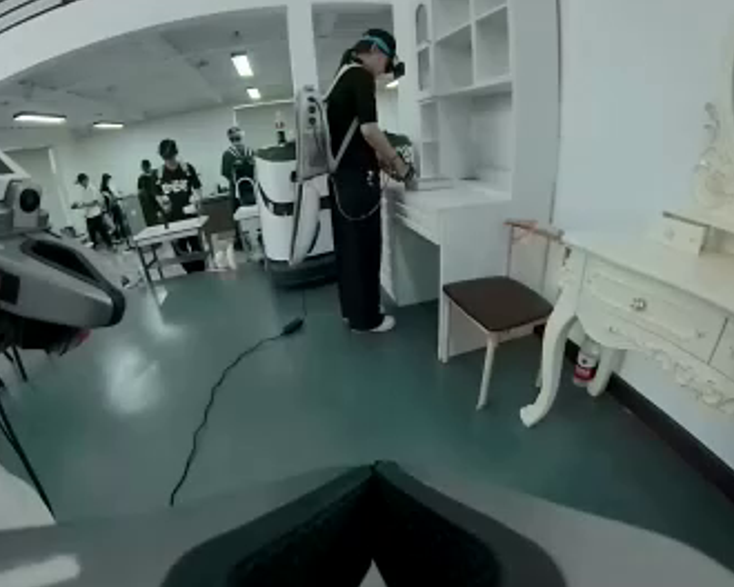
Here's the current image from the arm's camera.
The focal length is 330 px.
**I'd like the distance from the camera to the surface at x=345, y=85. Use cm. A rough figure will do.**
~141 centimetres

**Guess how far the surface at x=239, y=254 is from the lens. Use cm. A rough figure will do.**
~338 centimetres

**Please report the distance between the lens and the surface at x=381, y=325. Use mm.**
~2015 millimetres

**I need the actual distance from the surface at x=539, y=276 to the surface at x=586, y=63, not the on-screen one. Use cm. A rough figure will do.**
~106 centimetres

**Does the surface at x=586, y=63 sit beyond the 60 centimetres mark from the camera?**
yes

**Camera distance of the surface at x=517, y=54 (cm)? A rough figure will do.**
~118 centimetres

